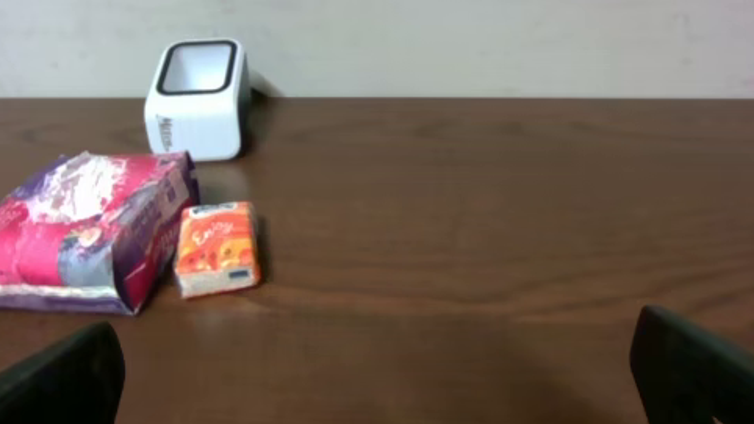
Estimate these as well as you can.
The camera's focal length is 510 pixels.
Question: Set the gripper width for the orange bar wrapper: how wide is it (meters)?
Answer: About 0.051 m across.

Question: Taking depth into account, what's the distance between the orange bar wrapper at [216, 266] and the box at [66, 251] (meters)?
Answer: Straight line: 0.087 m.

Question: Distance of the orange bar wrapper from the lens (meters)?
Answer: Close to 0.323 m.

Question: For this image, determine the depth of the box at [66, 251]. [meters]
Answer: 0.298 m or so.

